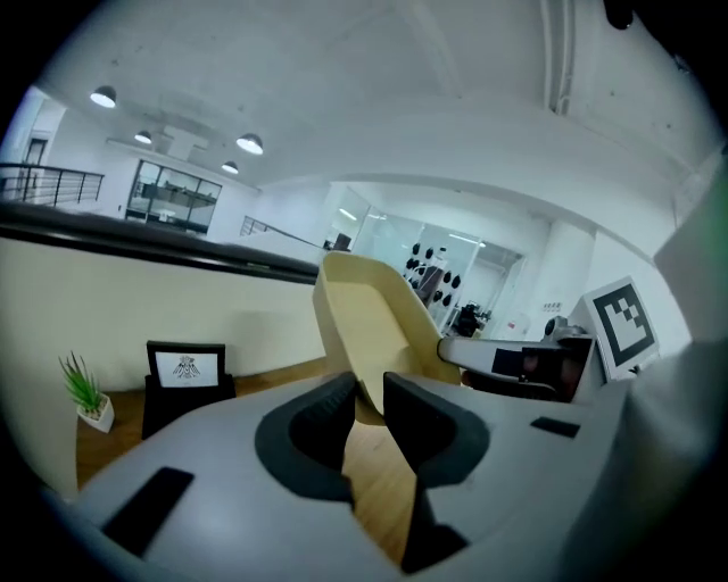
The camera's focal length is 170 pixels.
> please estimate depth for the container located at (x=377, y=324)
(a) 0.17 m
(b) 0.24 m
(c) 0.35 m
(a) 0.17 m
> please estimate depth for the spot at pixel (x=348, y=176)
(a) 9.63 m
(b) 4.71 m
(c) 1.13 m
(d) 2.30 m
(d) 2.30 m
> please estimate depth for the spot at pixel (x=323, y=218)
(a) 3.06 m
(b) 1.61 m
(a) 3.06 m
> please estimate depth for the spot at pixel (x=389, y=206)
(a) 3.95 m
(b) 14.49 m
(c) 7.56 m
(a) 3.95 m
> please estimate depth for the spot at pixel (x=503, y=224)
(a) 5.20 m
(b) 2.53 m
(b) 2.53 m
